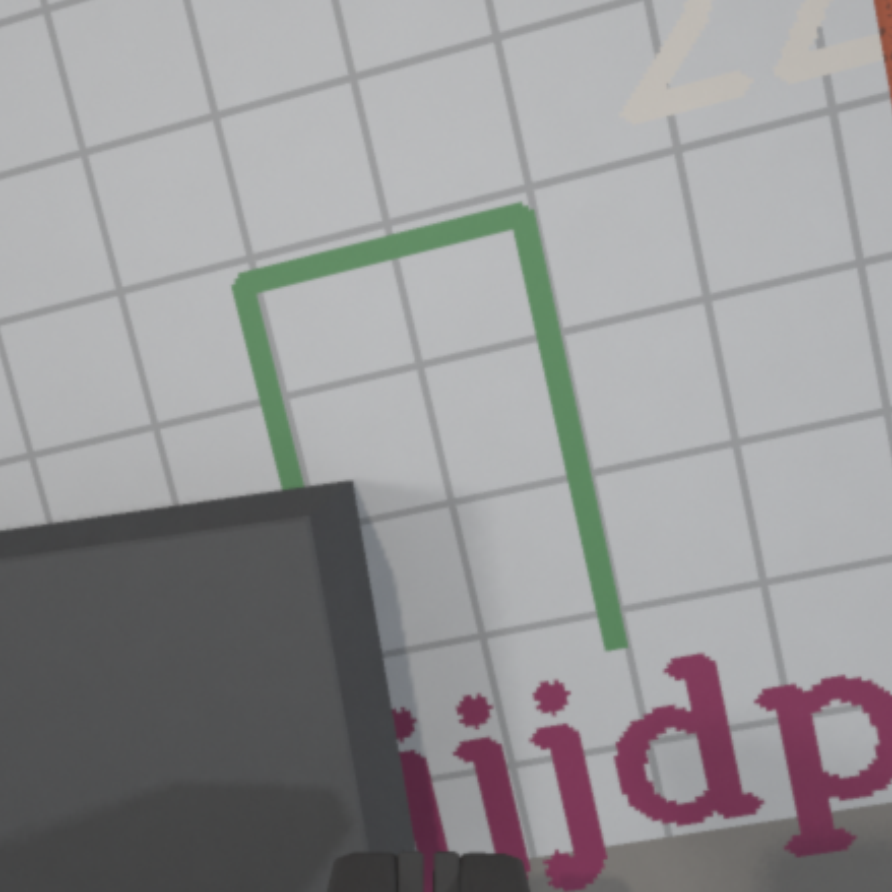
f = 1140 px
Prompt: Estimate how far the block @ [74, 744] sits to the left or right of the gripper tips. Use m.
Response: Looks like 0.041 metres left.

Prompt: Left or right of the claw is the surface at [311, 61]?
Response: Left for the surface at [311, 61].

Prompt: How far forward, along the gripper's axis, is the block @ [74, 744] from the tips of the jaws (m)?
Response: Around 0.023 metres forward.

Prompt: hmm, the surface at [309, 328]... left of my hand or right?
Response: I'm going with left.

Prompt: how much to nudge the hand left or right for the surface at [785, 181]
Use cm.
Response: My estimate is 4.3 centimetres right.

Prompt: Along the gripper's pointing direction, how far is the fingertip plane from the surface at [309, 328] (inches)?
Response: 2.6 inches forward.

